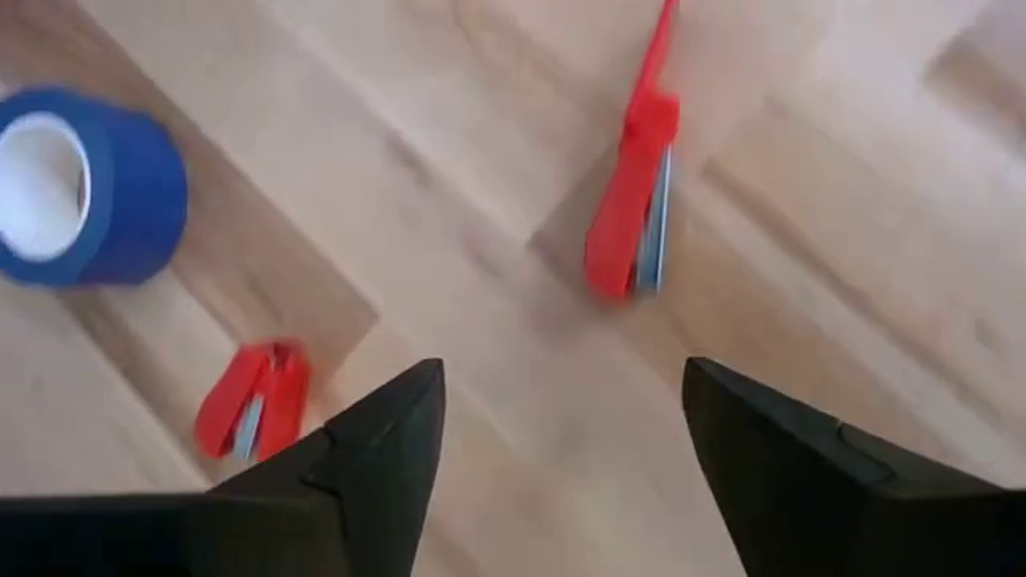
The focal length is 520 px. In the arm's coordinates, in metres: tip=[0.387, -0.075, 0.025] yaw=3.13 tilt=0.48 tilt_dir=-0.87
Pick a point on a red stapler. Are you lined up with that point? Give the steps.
Red stapler: pixel (637, 173)
Where the gripper would land: (606, 353)
Gap right in the picture: about 0.010 m
Gap up in the picture: about 0.047 m
Picture right, in the arm's axes = (cos(yaw), sin(yaw)) = (cos(3.13), sin(3.13)) = (-1.000, 0.012)
Picture up, in the arm's axes = (-sin(yaw), cos(yaw)) = (-0.012, -1.000)
Move = gap right * picture right + gap up * picture up = 0.010 * (-1.000, 0.012) + 0.047 * (-0.012, -1.000) = (-0.011, -0.047) m
Goal = tip + move = (0.387, -0.075) + (-0.011, -0.047) = (0.376, -0.122) m
Length of the move = sqrt((-0.011)^2 + (-0.047)^2) = 0.048 m
Lined up (within 0.02 m)? 0.048 >= 0.02, so no
